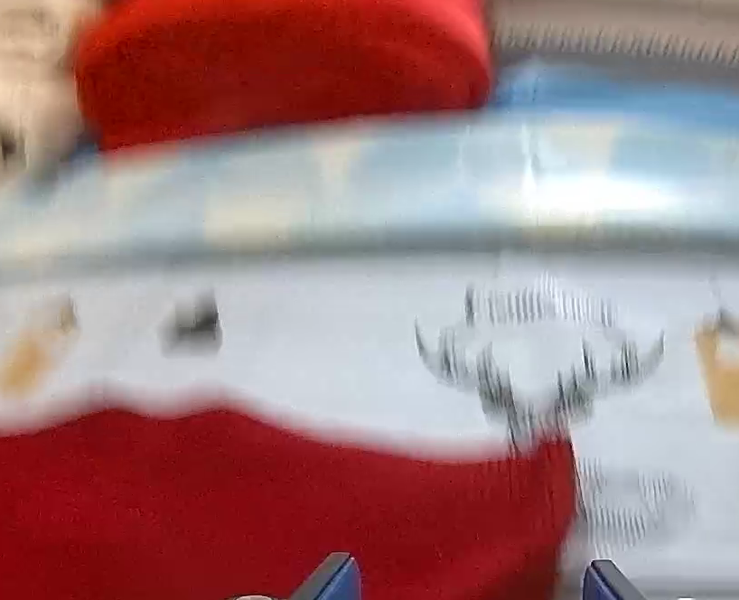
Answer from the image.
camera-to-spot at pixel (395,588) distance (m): 0.33
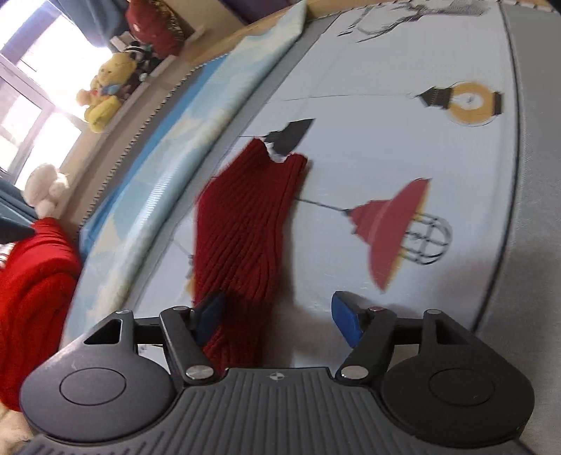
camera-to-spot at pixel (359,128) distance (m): 0.24
